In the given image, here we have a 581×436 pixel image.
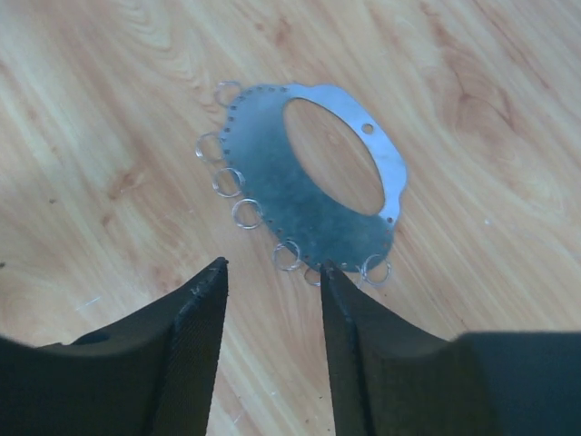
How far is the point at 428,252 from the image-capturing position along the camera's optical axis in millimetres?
295

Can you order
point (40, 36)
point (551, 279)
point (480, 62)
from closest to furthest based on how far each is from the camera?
point (551, 279)
point (480, 62)
point (40, 36)

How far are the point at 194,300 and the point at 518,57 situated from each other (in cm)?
33.5

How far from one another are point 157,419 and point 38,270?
0.296 m

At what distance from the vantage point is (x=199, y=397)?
9.7cm

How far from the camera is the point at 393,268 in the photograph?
0.965 feet

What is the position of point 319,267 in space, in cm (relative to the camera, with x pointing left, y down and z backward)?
(-2.1, 3.7, -29.4)

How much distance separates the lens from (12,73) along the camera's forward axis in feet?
1.084

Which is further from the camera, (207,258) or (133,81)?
(133,81)

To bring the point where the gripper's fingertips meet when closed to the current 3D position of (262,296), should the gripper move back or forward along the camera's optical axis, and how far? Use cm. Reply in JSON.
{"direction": "forward", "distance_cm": 14.6}

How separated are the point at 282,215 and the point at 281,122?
0.076 meters

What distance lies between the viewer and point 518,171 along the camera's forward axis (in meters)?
0.300

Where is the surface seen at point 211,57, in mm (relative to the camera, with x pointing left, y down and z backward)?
(66, -134, -324)

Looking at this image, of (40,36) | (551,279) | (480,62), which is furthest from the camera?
(40,36)

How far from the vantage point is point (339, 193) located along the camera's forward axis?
0.304 metres

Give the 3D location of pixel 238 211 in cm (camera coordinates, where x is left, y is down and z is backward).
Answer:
(4.1, -0.5, -30.5)

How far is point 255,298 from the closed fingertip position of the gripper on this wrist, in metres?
0.154

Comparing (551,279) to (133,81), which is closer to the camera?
(551,279)

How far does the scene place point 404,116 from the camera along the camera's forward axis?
31.0 centimetres

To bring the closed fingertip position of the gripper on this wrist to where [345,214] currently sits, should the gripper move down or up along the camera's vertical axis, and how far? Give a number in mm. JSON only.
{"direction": "up", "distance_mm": 21}

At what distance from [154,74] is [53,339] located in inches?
8.88

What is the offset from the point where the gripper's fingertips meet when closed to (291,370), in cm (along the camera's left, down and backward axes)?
(-0.8, 9.3, -13.8)

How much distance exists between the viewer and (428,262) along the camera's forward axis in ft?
0.964

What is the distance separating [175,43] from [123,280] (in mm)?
201

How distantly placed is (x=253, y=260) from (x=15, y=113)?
0.781ft

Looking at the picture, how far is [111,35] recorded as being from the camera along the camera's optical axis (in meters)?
0.331
